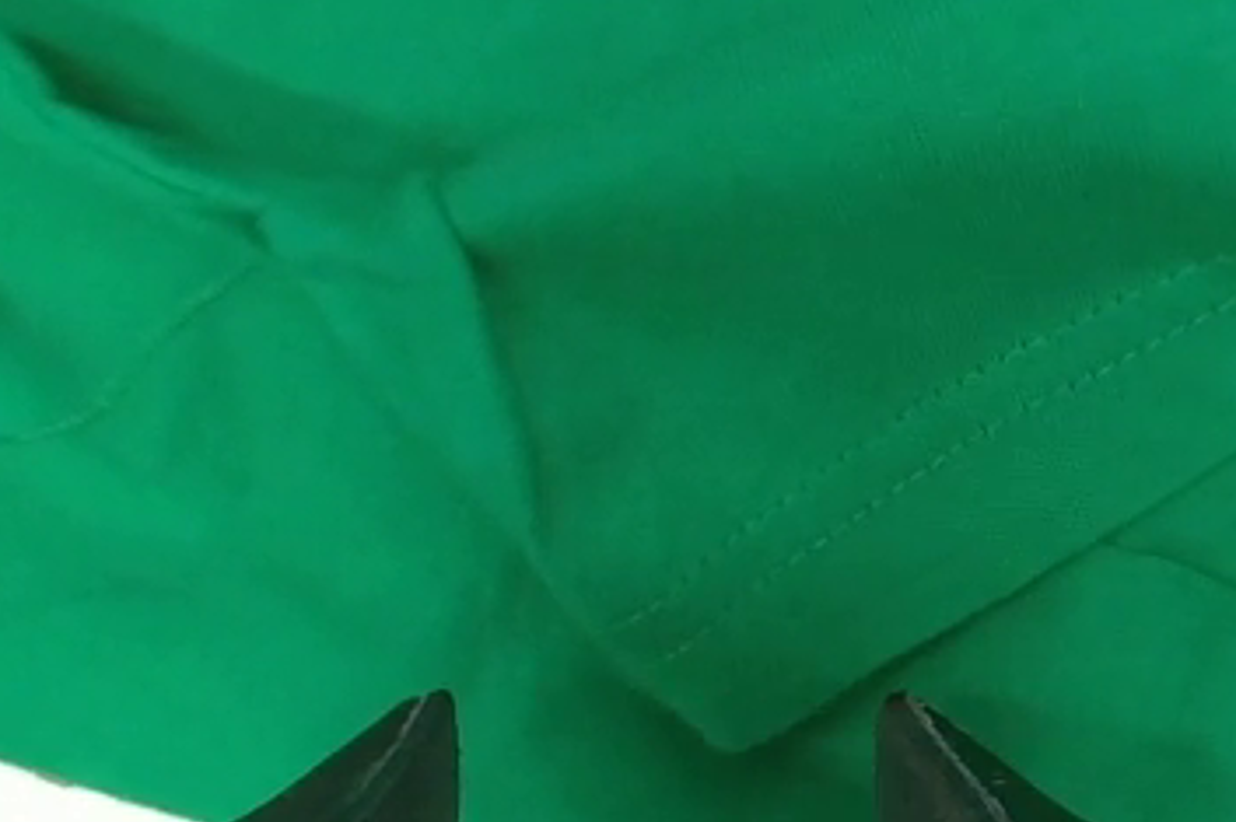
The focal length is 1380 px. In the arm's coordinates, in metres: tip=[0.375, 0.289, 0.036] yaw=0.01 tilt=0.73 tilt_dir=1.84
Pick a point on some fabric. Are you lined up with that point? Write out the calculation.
Fabric: pixel (684, 229)
Going straight down, the gripper lands at: (696, 689)
Gap right in the picture ~ 0.000 m
Gap up in the picture ~ 0.054 m
Picture right, in the arm's axes = (cos(yaw), sin(yaw)) = (cos(0.01), sin(0.01)) = (1.000, 0.010)
Picture up, in the arm's axes = (-sin(yaw), cos(yaw)) = (-0.010, 1.000)
Move = gap right * picture right + gap up * picture up = 0.000 * (1.000, 0.010) + 0.054 * (-0.010, 1.000) = (-0.001, 0.054) m
New position = tip + move = (0.375, 0.289) + (-0.001, 0.054) = (0.374, 0.343) m
Length of the move = sqrt((-0.001)**2 + 0.054**2) = 0.054 m
Lined up (within 0.02 m)? 0.054 >= 0.02, so no
